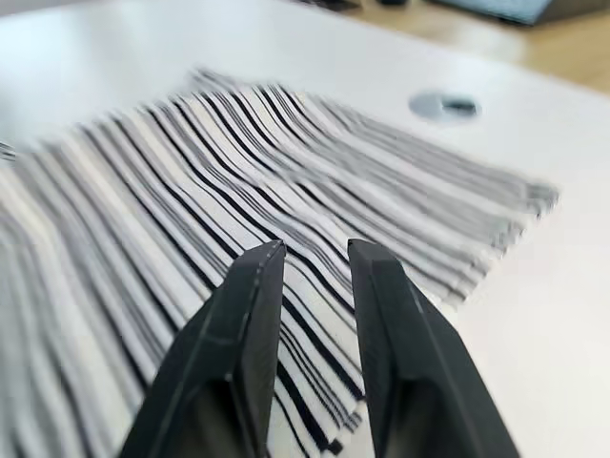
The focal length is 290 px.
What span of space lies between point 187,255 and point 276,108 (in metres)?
0.150

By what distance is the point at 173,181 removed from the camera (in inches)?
7.38

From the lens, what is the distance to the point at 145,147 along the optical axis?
205mm

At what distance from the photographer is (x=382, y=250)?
82 mm

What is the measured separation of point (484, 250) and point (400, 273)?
10.2cm

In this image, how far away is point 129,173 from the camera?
190 millimetres

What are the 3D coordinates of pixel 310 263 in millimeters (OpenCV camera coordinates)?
(1, 10, 145)

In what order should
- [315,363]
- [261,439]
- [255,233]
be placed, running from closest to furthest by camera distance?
[261,439] < [315,363] < [255,233]

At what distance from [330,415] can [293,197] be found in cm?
11.9

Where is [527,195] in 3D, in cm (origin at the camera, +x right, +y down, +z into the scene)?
(12.9, -2.8, 17.0)

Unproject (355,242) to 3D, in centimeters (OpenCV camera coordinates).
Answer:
(1.5, 0.0, 9.3)

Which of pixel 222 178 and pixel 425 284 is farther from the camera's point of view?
pixel 222 178

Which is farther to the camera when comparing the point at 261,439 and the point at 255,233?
the point at 255,233

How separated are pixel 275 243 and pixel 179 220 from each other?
0.326ft

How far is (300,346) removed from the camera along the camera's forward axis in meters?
0.116

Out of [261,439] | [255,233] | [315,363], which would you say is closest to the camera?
[261,439]

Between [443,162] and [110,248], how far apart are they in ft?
0.676

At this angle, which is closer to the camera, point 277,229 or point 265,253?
point 265,253

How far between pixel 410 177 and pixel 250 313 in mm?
156

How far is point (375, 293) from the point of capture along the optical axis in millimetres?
65

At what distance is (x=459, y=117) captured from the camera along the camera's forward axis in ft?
0.741

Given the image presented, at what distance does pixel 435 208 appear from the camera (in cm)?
16.7

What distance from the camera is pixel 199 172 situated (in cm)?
19.3
